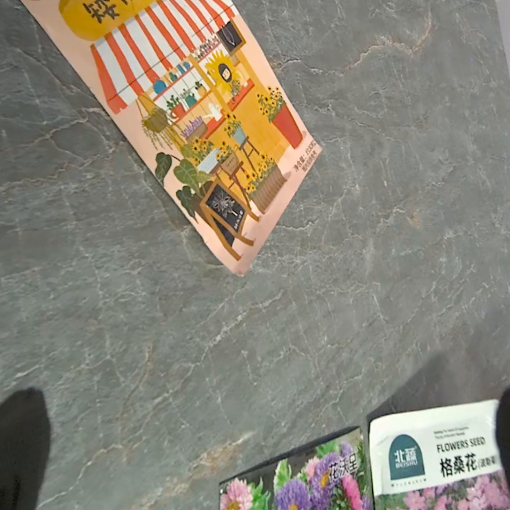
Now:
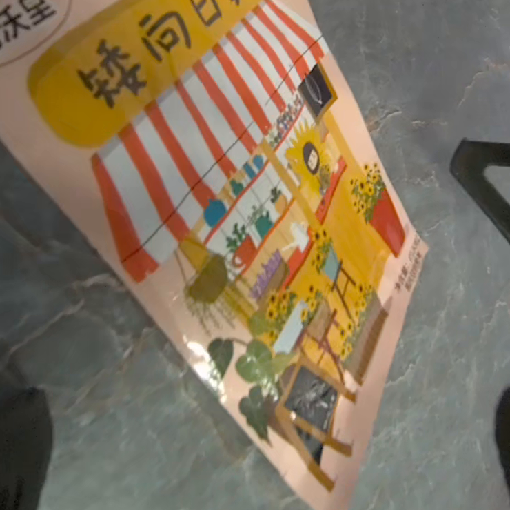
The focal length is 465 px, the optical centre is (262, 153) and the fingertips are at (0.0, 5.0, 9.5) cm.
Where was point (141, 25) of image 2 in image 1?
out of view
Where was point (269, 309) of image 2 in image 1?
[194, 145]
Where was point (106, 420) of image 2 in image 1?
[100, 179]
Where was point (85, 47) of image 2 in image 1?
out of view
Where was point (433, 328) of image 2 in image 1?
[331, 206]
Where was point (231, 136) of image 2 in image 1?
[169, 49]
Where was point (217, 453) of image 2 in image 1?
[165, 220]
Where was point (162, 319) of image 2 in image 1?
[130, 136]
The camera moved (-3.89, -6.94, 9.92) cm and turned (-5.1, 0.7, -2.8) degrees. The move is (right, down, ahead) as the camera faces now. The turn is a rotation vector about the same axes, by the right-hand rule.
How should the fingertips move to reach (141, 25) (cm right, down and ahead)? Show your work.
In image 1: out of view, so can't triangulate
Depth by eye ~ 12.3 cm
Right of the camera ~ -3.2 cm
Down from the camera ~ -3.2 cm
Offset = (right, down, depth) - fingertips = (-3.2, -3.2, 12.3) - (0.0, 5.0, 9.5) = (-3.2, -8.2, 2.8) cm
Would closing now pinch that exact spot? no
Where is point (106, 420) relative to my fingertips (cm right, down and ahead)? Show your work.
In image 1: (100, 179)
Lens distortion: small
Corrected for the turn = (100, 179) rotated by (5.1, -0.7, 2.8) degrees = (94, 129)
Shift in y = 129 - 420 = -291 px
Pixels from centre = 129 - 153 = -24 px
Depth = (focal length * move down - pixels from centre * move ahead) / shift = (465 * (-6.94) - (-24) * 9.92) / (-291) = (-3227.1 - (-238.08)) / (-291) = -2989.02 / (-291) = 10.3 cm
Right of the camera ~ -3.5 cm
Down from the camera ~ 5.5 cm
Offset = (right, down, depth) - fingertips = (-3.5, 5.5, 10.3) - (0.0, 5.0, 9.5) = (-3.5, 0.5, 0.8) cm
Would closing now pinch that exact spot? maybe
